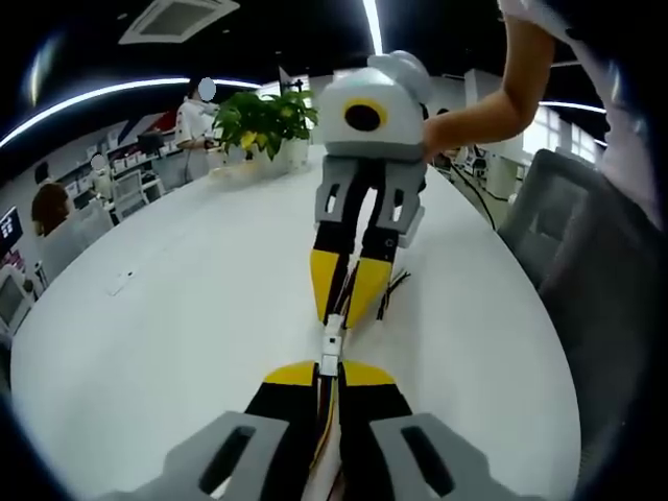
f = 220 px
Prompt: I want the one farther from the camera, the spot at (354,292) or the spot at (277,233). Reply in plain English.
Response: Looks like the spot at (277,233).

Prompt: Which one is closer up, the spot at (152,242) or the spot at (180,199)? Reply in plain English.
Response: Going with the spot at (152,242).

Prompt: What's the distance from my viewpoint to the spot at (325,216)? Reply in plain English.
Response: The spot at (325,216) sits about 15.4 centimetres away.

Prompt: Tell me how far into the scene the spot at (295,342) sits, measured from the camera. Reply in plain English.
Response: 16.3 centimetres, roughly.

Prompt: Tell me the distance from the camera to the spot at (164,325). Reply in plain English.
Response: Around 17.5 centimetres.

